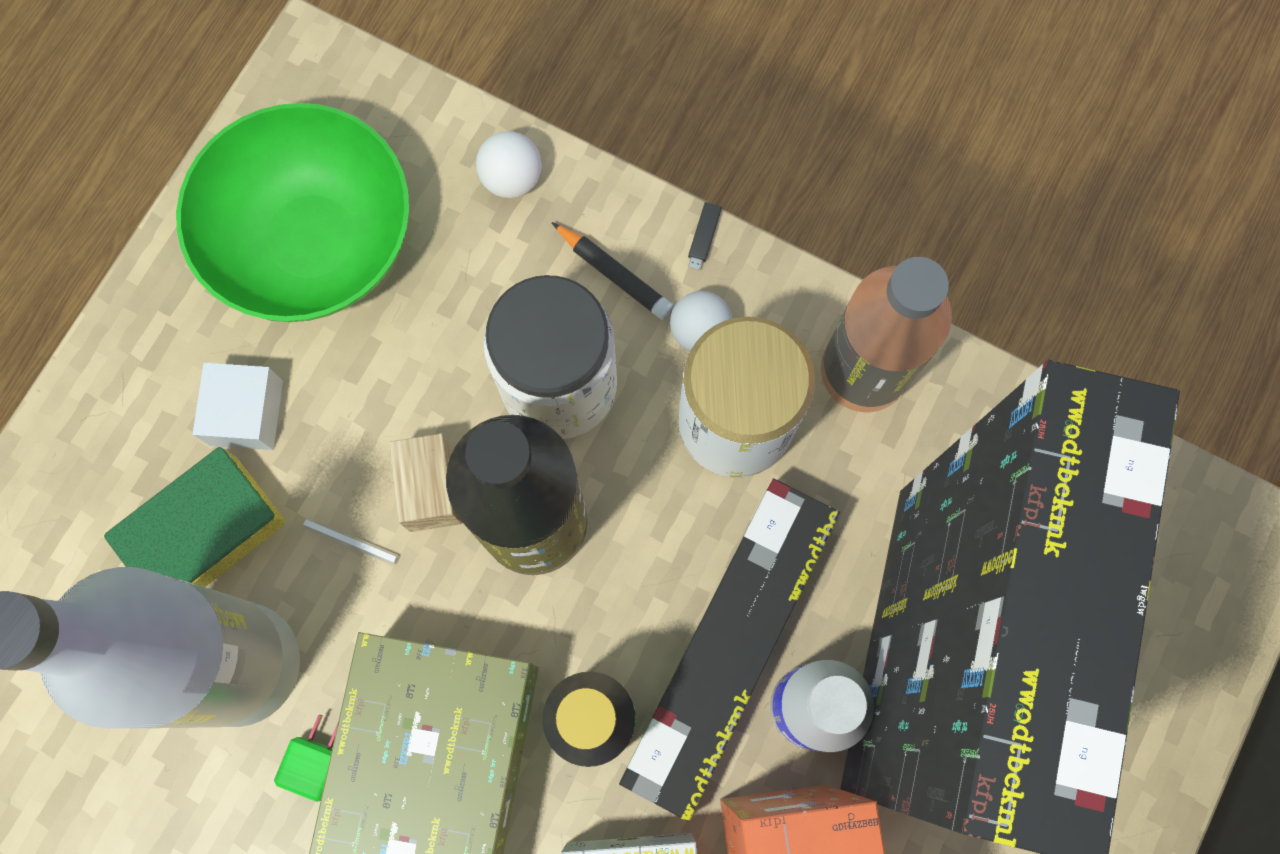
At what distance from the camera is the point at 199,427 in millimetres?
789

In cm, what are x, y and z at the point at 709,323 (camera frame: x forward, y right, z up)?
(79.8, 4.3, 6.5)

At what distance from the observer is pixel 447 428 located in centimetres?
82.2

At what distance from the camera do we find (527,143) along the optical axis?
0.828 meters

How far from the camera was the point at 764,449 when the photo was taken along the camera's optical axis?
0.734 metres

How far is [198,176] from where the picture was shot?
81.6 cm

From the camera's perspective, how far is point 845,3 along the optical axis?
1863 mm

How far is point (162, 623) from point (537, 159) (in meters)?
0.390

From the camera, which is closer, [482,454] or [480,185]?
[482,454]

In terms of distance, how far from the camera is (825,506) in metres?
0.772

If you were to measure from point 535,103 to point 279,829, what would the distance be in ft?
4.179

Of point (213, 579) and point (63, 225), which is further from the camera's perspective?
point (63, 225)

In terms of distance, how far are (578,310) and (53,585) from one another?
14.92 inches

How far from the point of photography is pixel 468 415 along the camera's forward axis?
2.704ft

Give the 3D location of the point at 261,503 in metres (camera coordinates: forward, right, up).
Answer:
(0.779, -0.230, -0.047)

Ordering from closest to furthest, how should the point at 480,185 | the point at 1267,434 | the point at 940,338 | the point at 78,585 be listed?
the point at 78,585
the point at 940,338
the point at 480,185
the point at 1267,434

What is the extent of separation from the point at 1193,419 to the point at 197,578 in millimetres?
1391
